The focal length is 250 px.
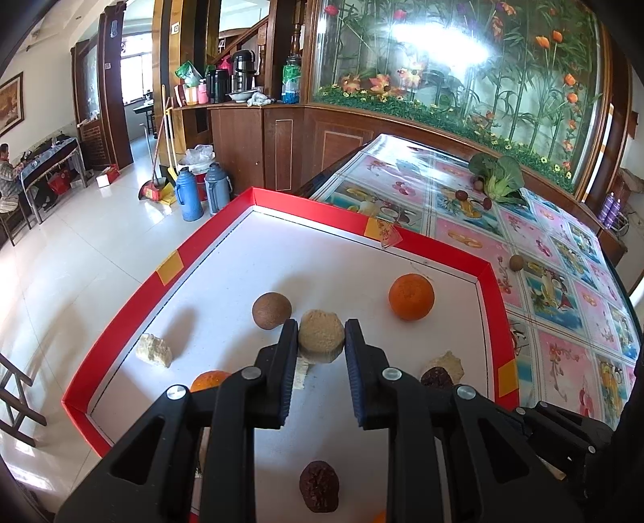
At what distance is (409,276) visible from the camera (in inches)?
6.54

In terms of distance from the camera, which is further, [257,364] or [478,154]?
[478,154]

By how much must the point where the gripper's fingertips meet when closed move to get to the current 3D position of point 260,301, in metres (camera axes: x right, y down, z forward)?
(-0.036, -0.013, 0.019)

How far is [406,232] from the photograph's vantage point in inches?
8.57

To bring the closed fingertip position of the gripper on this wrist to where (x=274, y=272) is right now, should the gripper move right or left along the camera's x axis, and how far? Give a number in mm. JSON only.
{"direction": "left", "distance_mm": 35}

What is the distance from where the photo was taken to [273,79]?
1.115 meters

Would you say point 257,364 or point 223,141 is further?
point 223,141

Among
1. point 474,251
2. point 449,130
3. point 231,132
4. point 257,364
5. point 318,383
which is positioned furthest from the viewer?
point 231,132

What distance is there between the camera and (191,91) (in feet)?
3.899

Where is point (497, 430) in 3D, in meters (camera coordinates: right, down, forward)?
(0.051, 0.047, 0.045)

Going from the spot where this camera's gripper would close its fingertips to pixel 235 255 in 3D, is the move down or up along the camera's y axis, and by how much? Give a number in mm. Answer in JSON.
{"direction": "up", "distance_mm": 43}

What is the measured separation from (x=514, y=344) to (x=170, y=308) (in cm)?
29.6

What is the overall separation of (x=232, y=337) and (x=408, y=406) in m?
0.121

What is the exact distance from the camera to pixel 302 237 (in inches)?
9.00

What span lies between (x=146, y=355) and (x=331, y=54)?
1.514m

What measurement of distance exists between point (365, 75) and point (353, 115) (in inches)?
10.15

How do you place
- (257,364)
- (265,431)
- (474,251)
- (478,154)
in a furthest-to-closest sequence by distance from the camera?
(478,154) > (474,251) > (265,431) > (257,364)

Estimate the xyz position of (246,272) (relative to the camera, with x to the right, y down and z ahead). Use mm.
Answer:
(-58, 6, 191)

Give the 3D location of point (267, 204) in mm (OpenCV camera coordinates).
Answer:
(-54, -63, 247)

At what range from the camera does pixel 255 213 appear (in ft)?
0.809

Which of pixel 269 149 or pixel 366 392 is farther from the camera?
pixel 269 149

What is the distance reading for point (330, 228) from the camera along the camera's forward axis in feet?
0.784

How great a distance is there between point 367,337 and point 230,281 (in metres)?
0.109

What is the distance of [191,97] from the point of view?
1217 millimetres

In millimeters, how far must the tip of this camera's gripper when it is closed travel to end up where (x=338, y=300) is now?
53

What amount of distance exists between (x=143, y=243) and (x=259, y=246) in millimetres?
1515

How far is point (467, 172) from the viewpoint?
49.3 cm
